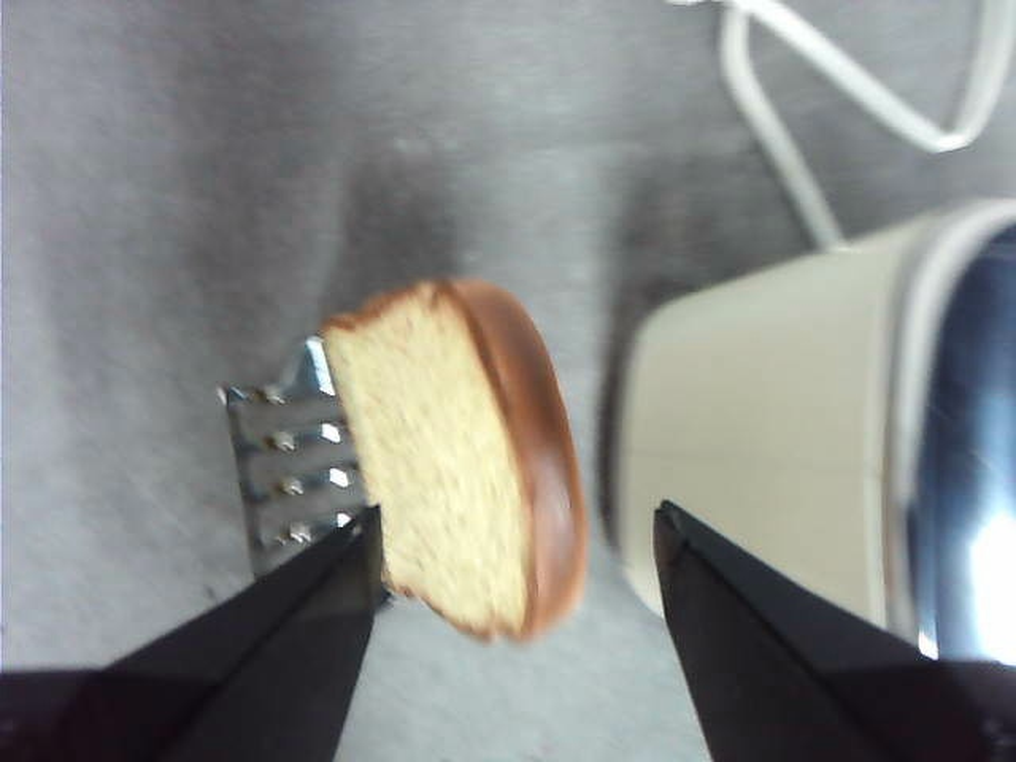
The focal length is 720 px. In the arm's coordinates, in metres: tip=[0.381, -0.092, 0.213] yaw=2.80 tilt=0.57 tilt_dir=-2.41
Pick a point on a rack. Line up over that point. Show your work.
Rack: at (288, 469)
Where the gripper would land: (433, 525)
Error right in the image ≈ -0.042 m
Error up in the image ≈ 0.018 m
Image right, in the arm's axes = (cos(yaw), sin(yaw)) = (cos(2.80), sin(2.80)) = (-0.942, 0.335)
Image up, in the arm's axes = (-sin(yaw), cos(yaw)) = (-0.335, -0.942)
Move = error right × image right + error up × image up = -0.042 × (-0.942, 0.335) + 0.018 × (-0.335, -0.942) = (0.034, -0.031) m
Goal = tip + move = (0.381, -0.092) + (0.034, -0.031) = (0.415, -0.123) m
Length of the move = √(0.034² + (-0.031)²) = 0.046 m
Already lined up (within 0.02 m)? 0.046 ≥ 0.02, so no
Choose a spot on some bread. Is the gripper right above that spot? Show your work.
Bread: at (461, 462)
Where the gripper would land: (433, 525)
Error right in the image ≈ 0.004 m
Error up in the image ≈ 0.017 m
Image right, in the arm's axes = (cos(yaw), sin(yaw)) = (cos(2.80), sin(2.80)) = (-0.942, 0.335)
Image up, in the arm's axes = (-sin(yaw), cos(yaw)) = (-0.335, -0.942)
Move = error right × image right + error up × image up = 0.004 × (-0.942, 0.335) + 0.017 × (-0.335, -0.942) = (-0.009, -0.015) m
Goal = tip + move = (0.381, -0.092) + (-0.009, -0.015) = (0.372, -0.107) m
Length of the move = √((-0.009)² + (-0.015)²) = 0.017 m
Lined up (within 0.02 m)? 0.017 < 0.02, so yes
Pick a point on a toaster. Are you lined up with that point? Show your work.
Toaster: at (796, 462)
Where the gripper would land: (433, 525)
Error right in the image ≈ 0.098 m
Error up in the image ≈ 0.018 m
Image right, in the arm's axes = (cos(yaw), sin(yaw)) = (cos(2.80), sin(2.80)) = (-0.942, 0.335)
Image up, in the arm's axes = (-sin(yaw), cos(yaw)) = (-0.335, -0.942)
Move = error right × image right + error up × image up = 0.098 × (-0.942, 0.335) + 0.018 × (-0.335, -0.942) = (-0.098, 0.016) m
Goal = tip + move = (0.381, -0.092) + (-0.098, 0.016) = (0.283, -0.076) m
Length of the move = √((-0.098)² + 0.016²) = 0.099 m
Lined up (within 0.02 m)? 0.099 ≥ 0.02, so no
